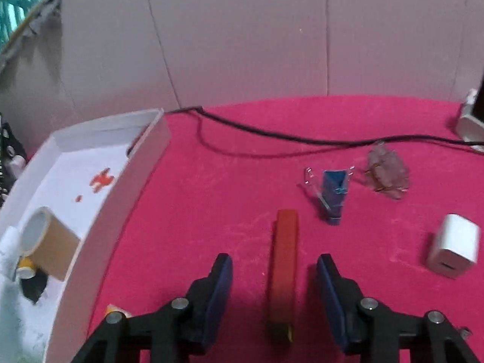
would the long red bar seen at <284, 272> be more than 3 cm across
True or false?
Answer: False
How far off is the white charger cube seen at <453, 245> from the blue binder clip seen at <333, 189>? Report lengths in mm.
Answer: 81 mm
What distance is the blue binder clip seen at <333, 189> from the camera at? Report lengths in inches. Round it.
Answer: 5 in
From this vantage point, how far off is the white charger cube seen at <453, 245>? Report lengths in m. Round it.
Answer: 0.10 m
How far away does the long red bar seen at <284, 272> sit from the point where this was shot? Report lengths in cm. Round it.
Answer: 12 cm
